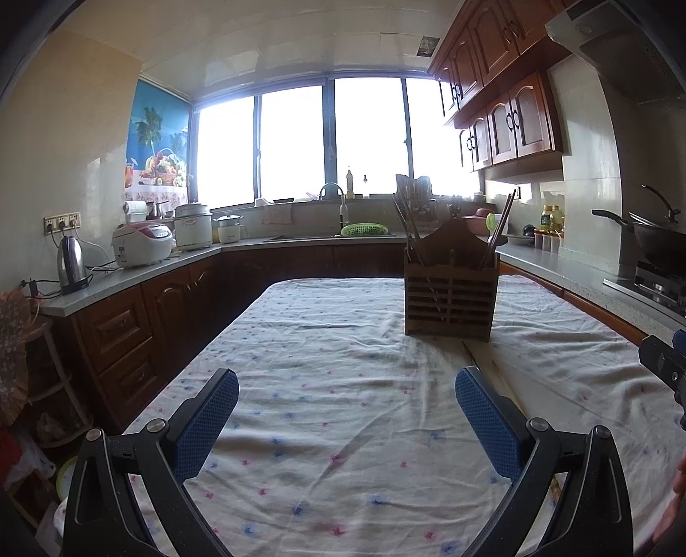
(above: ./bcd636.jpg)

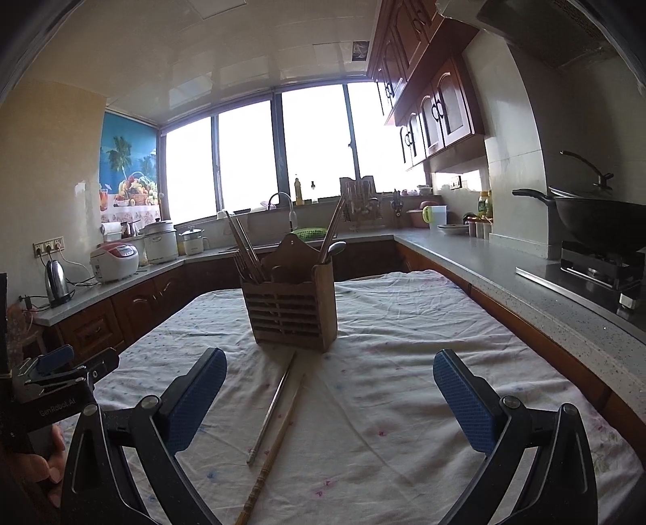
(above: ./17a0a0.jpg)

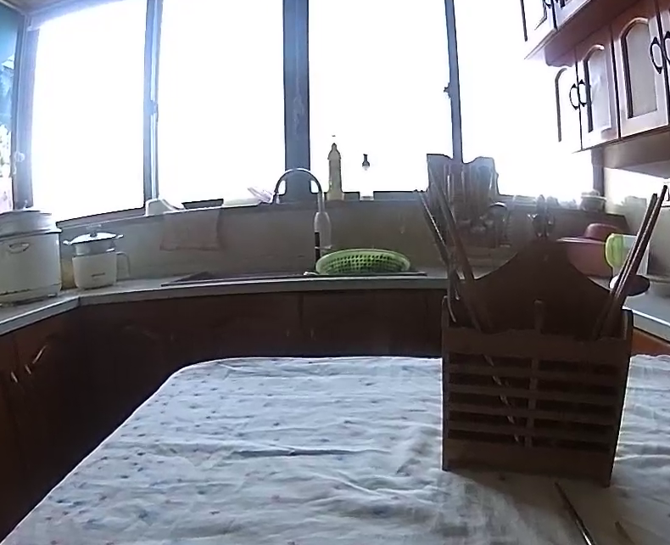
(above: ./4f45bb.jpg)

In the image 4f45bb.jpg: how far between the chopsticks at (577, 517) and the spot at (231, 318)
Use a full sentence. As the crow flies, the chopsticks at (577, 517) to the spot at (231, 318) is 1277 millimeters.
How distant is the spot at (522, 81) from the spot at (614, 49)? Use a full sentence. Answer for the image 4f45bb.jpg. The segment joining the spot at (614, 49) and the spot at (522, 81) has a length of 721 millimeters.
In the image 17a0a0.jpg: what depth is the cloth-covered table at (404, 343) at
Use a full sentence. In camera coordinates, the cloth-covered table at (404, 343) has a depth of 364 millimeters.
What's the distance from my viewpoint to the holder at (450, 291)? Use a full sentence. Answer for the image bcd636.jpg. From the lens, the holder at (450, 291) is about 373 millimeters away.
